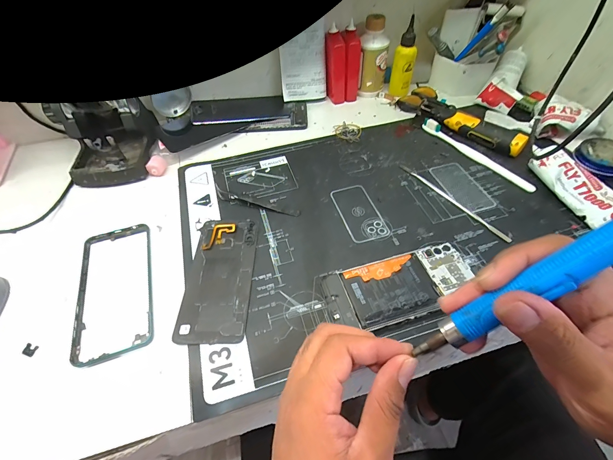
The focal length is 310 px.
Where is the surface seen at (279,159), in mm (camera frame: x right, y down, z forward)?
(-41, -105, 465)

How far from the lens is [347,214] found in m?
0.392

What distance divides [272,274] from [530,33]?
0.583 m

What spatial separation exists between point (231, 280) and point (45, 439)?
0.194 m

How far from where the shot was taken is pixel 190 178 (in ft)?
1.457

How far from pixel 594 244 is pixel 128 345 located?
1.185ft

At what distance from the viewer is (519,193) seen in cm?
40.1

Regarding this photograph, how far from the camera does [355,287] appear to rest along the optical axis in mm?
318

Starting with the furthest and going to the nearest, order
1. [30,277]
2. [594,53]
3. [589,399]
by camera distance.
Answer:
[594,53] → [30,277] → [589,399]

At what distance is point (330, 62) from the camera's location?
1.705 ft

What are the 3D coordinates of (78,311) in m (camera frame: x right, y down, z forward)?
(-0.234, 0.084, 0.322)

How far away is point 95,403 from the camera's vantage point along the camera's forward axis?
27.0cm

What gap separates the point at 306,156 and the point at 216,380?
0.319 m

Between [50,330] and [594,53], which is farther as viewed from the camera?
[594,53]

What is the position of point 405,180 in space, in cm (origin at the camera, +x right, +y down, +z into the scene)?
(13.5, -6.8, 42.8)

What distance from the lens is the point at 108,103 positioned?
41.8 centimetres

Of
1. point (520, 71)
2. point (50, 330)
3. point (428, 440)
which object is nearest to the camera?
point (50, 330)

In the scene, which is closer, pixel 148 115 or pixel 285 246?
pixel 285 246

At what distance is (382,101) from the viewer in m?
0.562

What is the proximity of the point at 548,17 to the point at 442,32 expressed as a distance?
150 mm

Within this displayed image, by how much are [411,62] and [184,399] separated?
0.570 metres

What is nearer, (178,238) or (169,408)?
(169,408)

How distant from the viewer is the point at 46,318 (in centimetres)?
32.1
